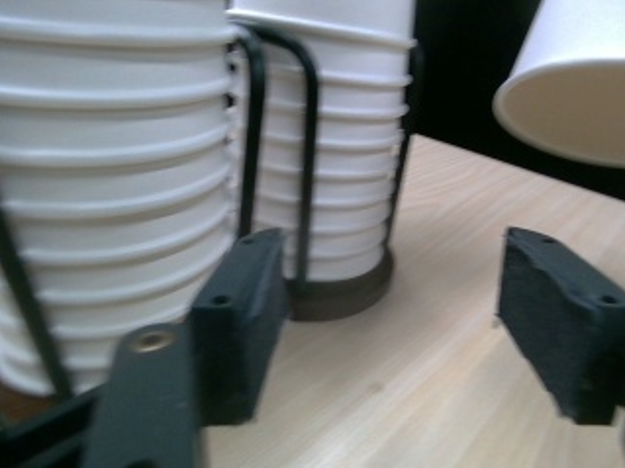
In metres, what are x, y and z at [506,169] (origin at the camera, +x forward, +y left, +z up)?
(0.469, -0.222, 0.074)

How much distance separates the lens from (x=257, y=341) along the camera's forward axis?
80 mm

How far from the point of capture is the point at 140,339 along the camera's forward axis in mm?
72

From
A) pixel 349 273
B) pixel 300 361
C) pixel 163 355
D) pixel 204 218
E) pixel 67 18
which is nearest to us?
pixel 163 355

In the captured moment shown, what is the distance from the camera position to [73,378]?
14.5cm

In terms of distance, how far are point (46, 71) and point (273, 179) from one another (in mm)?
101

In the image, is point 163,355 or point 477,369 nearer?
point 163,355

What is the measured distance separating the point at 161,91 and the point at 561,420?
0.191 metres

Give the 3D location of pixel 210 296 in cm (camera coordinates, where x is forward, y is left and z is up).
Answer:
(7.5, 1.7, -1.1)

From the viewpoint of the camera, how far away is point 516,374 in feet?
0.621

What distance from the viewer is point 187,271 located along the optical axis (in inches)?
5.73

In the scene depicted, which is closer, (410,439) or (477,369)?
(410,439)

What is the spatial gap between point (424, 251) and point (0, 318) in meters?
0.226

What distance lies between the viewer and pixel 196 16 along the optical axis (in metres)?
0.115

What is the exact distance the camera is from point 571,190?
42.1cm

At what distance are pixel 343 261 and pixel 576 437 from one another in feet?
0.406

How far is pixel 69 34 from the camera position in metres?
0.098

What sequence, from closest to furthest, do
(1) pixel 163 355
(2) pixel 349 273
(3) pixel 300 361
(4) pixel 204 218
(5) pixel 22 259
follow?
1. (1) pixel 163 355
2. (5) pixel 22 259
3. (4) pixel 204 218
4. (3) pixel 300 361
5. (2) pixel 349 273

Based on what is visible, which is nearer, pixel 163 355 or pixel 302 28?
pixel 163 355

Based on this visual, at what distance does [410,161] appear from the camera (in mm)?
463

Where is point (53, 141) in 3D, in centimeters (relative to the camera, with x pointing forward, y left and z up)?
(10.8, 6.2, 2.2)

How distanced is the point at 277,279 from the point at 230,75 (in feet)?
0.265

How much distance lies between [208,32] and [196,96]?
0.018 metres
